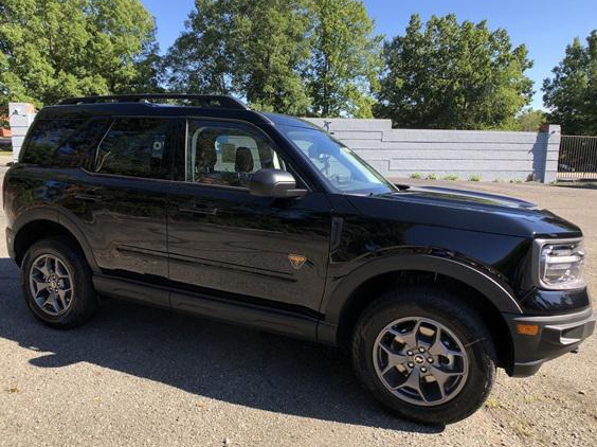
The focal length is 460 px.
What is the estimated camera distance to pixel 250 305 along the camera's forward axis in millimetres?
3271

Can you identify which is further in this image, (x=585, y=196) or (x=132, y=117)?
(x=585, y=196)

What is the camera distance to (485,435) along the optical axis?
2.76 m

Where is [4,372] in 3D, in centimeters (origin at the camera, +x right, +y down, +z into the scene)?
(-213, 108, 334)

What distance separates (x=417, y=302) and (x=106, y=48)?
40.6m

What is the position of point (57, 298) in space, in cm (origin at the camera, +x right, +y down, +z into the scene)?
(-213, 66, 408)

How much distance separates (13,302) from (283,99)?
106 ft

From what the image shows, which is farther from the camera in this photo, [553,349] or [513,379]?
[513,379]

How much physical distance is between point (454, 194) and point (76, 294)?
10.8 feet

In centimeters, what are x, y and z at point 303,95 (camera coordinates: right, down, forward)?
(36, -982, 3555)

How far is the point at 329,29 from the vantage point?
38992 mm

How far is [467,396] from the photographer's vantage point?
108 inches

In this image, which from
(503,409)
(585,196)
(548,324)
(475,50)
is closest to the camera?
(548,324)

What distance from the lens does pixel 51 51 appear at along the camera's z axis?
37.1m

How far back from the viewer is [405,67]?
50159 mm

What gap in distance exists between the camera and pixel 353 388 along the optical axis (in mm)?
3285

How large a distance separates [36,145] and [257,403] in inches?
124

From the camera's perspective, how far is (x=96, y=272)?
393cm

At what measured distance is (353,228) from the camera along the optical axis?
2920 millimetres

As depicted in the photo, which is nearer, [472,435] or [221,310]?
[472,435]

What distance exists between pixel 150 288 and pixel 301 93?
33.4m

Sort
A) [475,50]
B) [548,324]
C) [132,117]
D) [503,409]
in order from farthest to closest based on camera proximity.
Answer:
1. [475,50]
2. [132,117]
3. [503,409]
4. [548,324]

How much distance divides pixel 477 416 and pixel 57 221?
3623 millimetres
